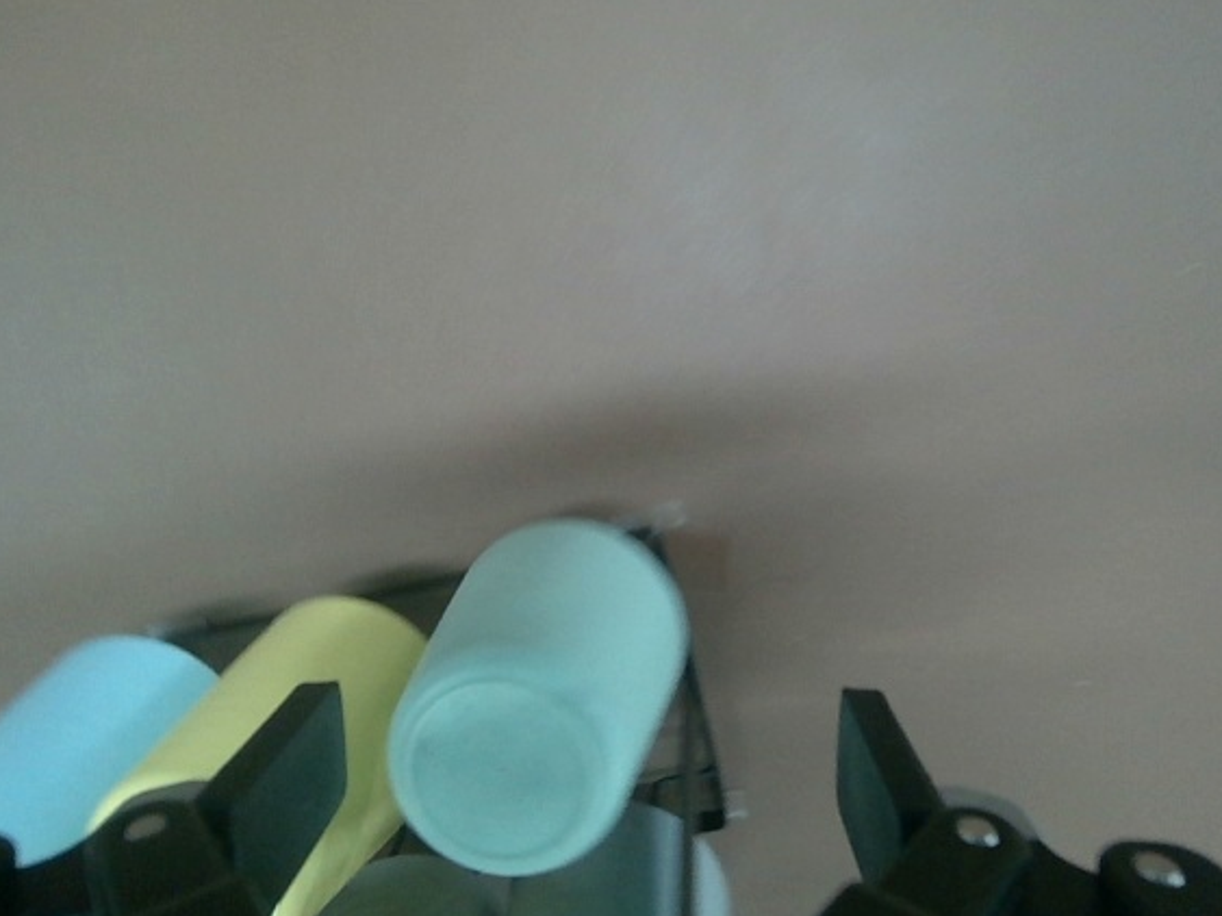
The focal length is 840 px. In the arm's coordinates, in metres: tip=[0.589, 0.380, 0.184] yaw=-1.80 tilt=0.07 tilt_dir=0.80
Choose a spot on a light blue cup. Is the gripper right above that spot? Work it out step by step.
Light blue cup: at (537, 697)
Spot straight below the gripper: (636, 567)
Gap right in the image ~ -0.019 m
Gap up in the image ~ -0.014 m
Image right, in the arm's axes = (cos(yaw), sin(yaw)) = (cos(-1.80), sin(-1.80)) = (-0.227, -0.974)
Image up, in the arm's axes = (-sin(yaw), cos(yaw)) = (0.974, -0.227)
Move = gap right * image right + gap up * image up = -0.019 * (-0.227, -0.974) + (-0.014) * (0.974, -0.227) = (-0.009, 0.022) m
New position = tip + move = (0.589, 0.380) + (-0.009, 0.022) = (0.580, 0.402) m
Length of the move = sqrt((-0.009)**2 + 0.022**2) = 0.024 m
Lined up (within 0.02 m)? 0.024 >= 0.02, so no
